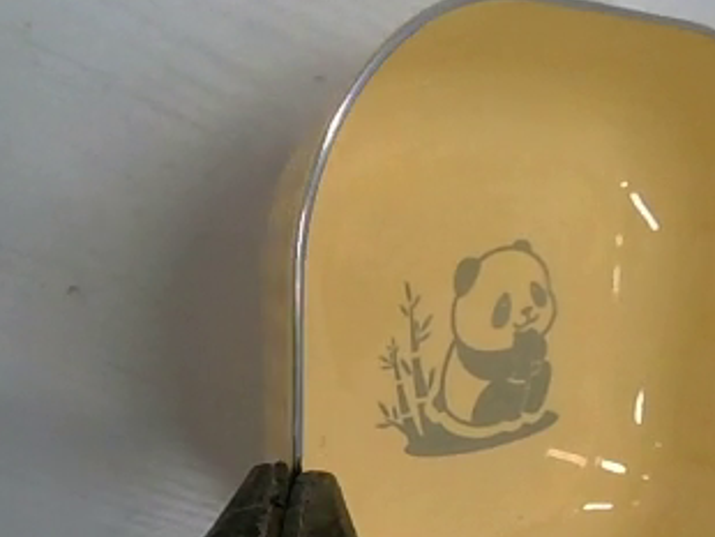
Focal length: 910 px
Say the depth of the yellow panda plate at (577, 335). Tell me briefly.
The depth of the yellow panda plate at (577, 335) is 22.9 centimeters.

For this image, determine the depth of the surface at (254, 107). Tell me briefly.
The surface at (254, 107) lies at roughly 20.7 centimeters from the camera.

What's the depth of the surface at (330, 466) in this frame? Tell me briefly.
The camera sees the surface at (330, 466) at a depth of 19.4 centimeters.

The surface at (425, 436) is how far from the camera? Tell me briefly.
Seen from the camera, the surface at (425, 436) lies at a depth of 20.8 centimeters.

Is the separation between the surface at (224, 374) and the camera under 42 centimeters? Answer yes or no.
Yes.

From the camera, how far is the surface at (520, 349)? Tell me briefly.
The surface at (520, 349) appears at a camera distance of 22.0 centimeters.

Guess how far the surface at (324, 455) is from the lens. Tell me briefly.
Seen from the camera, the surface at (324, 455) lies at a depth of 19.3 centimeters.

